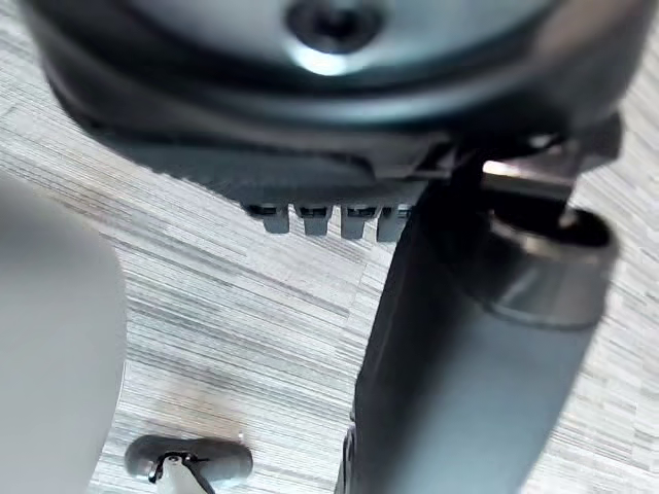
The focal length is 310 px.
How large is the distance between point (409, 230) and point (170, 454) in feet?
1.902

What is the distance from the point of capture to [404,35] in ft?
0.133

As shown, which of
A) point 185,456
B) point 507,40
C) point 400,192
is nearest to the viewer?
point 507,40

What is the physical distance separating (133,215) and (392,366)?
57.8 cm

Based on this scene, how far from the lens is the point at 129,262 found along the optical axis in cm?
49.6

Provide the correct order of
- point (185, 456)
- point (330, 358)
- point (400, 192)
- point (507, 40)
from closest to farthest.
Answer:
1. point (507, 40)
2. point (400, 192)
3. point (185, 456)
4. point (330, 358)

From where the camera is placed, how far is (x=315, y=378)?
22.65 inches

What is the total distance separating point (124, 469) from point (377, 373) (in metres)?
0.608

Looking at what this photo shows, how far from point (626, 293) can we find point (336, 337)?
0.898 m

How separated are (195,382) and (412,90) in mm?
578

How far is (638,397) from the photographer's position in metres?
0.863

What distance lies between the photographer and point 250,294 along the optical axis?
1.811 feet

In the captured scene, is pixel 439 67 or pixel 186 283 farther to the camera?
pixel 186 283

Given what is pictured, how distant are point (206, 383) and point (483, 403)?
0.561 metres

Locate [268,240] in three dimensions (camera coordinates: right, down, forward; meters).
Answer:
(-0.139, -0.043, 0.571)

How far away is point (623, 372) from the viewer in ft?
2.798

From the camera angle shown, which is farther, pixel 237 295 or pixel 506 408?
pixel 237 295

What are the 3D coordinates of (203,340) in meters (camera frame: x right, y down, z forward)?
(-0.237, 0.131, 0.521)

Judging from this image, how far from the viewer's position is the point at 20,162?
0.461 meters

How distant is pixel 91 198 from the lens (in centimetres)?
48.7

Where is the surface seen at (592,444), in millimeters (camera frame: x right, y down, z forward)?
(647, 469, 785)

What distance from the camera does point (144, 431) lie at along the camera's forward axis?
1.580 feet

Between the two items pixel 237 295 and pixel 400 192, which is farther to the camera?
pixel 237 295
